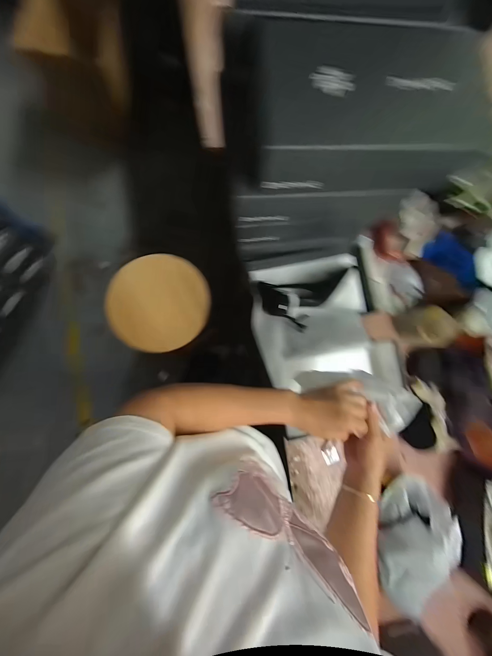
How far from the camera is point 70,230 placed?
120.7 cm

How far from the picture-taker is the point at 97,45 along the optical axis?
1.130 meters

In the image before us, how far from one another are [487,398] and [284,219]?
0.593 m

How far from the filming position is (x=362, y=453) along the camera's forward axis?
41.6cm

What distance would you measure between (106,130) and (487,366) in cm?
182.2

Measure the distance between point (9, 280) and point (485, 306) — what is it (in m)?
1.509

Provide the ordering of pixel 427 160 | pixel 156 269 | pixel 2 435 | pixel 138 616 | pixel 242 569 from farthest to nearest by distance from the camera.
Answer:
pixel 2 435 → pixel 156 269 → pixel 427 160 → pixel 242 569 → pixel 138 616

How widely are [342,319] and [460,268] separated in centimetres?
31.3

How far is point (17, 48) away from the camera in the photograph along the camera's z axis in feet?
3.726

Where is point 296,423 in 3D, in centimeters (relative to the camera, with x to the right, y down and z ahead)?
(7.8, 14.8, 39.7)

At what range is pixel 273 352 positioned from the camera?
0.553m

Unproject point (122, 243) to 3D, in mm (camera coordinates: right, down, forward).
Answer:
(-638, -439, 1329)

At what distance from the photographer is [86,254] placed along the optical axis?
1264 millimetres

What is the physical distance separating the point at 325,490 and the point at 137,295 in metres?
0.721

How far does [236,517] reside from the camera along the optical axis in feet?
0.759

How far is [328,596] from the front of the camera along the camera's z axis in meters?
0.228

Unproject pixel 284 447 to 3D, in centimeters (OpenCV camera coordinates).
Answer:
(9.5, 29.7, 63.9)

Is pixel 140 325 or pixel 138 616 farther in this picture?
pixel 140 325

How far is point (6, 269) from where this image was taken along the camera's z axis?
0.955 metres

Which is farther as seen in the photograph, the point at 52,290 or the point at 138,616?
the point at 52,290

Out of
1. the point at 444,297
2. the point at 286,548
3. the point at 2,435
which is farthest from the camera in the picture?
the point at 2,435

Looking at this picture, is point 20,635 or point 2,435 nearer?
point 20,635

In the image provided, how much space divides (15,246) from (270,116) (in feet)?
3.247
